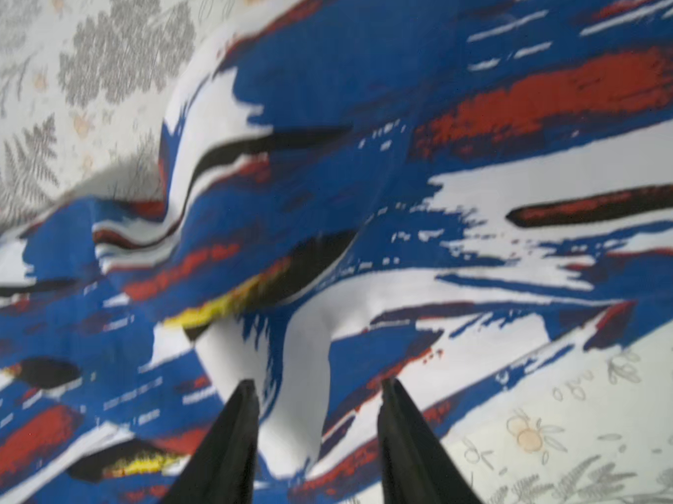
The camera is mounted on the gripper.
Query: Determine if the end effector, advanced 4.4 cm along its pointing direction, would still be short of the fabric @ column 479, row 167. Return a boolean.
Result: true
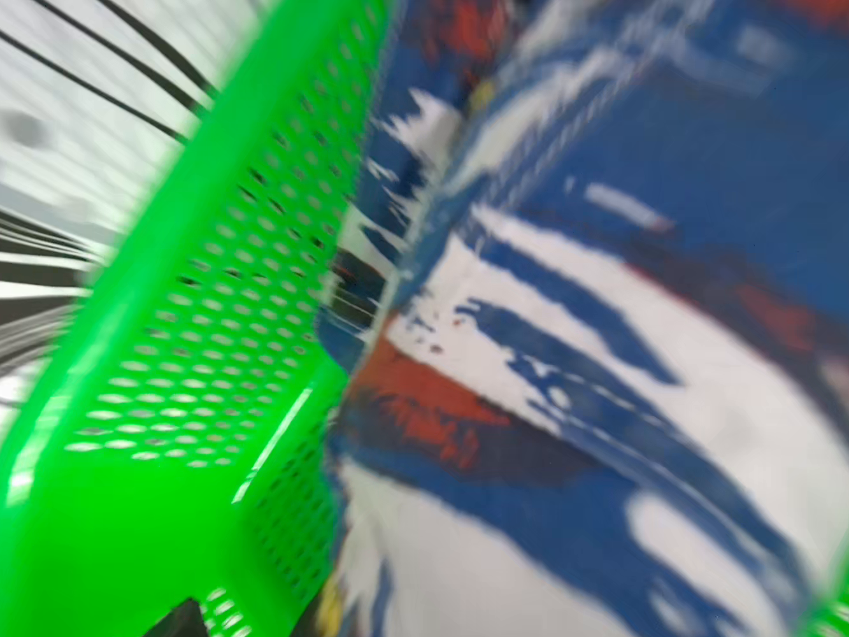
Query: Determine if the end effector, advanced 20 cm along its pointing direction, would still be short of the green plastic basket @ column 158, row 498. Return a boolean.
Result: false
